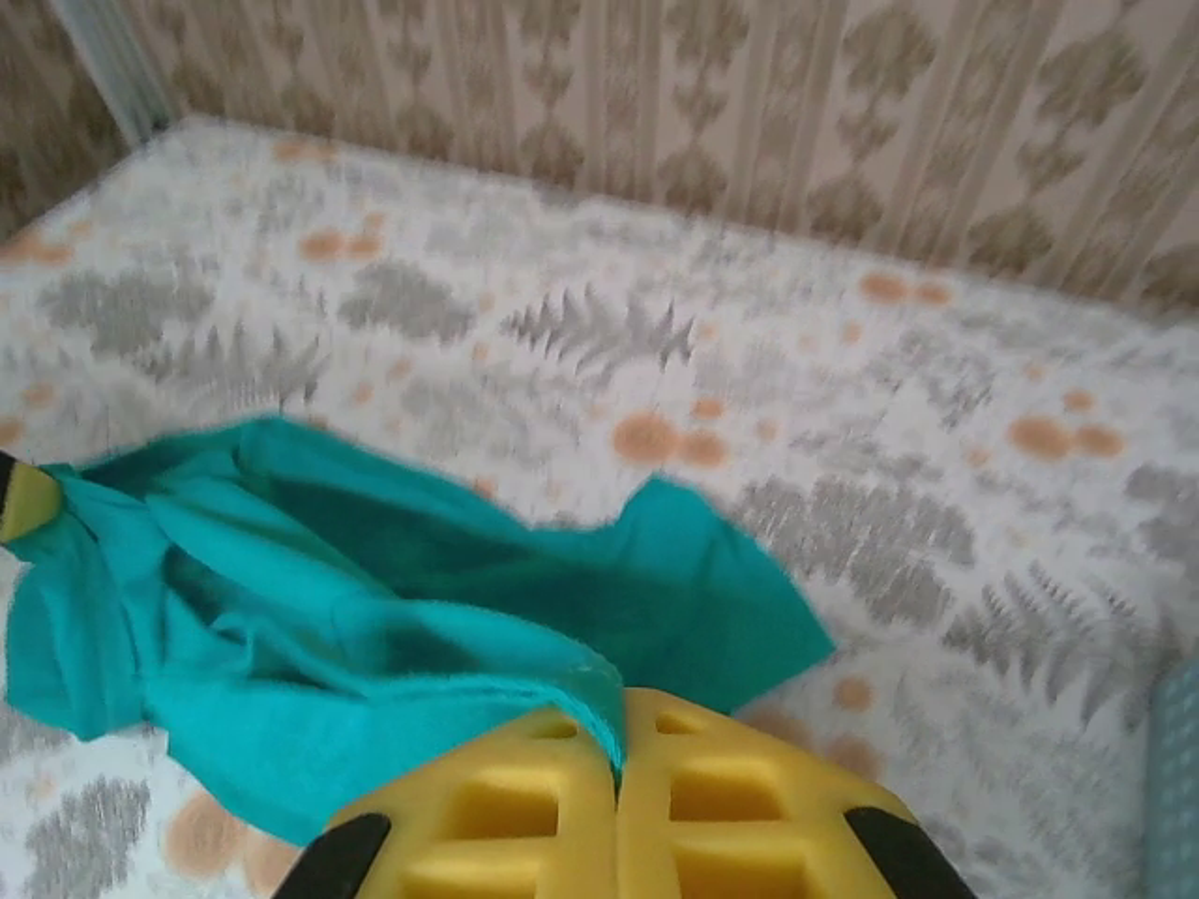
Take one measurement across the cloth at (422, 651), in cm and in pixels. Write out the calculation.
Real span ≈ 37.1 cm
Opposite edges: (18, 587), (742, 703)
Span in the image = √((742 - 18)² + (703 - 587)²) = 733 px
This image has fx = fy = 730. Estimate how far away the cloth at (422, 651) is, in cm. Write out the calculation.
Depth = focal length · real span / span in the image = 730 · 37.1 / 733 = 36.9 cm
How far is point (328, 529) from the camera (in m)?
0.46
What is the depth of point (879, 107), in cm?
58.1
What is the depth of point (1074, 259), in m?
0.62
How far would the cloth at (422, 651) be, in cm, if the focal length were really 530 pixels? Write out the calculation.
Depth = focal length · real span / span in the image = 530 · 37.1 / 733 = 26.8 cm
